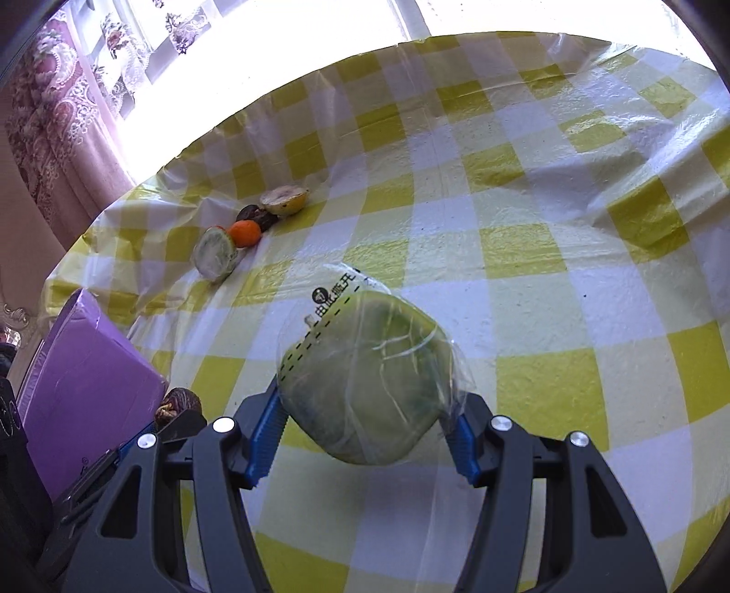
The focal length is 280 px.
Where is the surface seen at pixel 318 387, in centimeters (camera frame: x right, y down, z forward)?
(-1.5, 2.8, 8.9)

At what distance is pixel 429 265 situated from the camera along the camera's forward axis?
193 mm

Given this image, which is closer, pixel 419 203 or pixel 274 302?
pixel 274 302

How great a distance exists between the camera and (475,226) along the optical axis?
203mm

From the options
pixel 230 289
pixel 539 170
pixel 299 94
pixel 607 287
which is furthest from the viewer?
pixel 299 94

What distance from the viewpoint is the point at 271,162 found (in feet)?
1.197

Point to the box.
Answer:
(82, 383)

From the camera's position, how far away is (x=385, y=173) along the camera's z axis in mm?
304

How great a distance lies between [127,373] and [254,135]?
1.189ft

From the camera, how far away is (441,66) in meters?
0.248

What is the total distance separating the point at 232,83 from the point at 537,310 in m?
0.561

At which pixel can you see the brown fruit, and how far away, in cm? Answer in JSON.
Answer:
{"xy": [178, 404], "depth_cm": 12.8}

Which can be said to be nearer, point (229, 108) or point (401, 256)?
point (401, 256)

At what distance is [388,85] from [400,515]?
0.412 m

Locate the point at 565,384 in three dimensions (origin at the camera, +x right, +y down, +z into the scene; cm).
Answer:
(9.6, 4.0, 10.5)

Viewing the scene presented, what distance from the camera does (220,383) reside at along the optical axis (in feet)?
0.624

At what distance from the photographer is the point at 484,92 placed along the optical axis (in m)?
0.243

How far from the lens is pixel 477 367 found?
0.132 m

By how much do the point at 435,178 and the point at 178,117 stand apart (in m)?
0.553
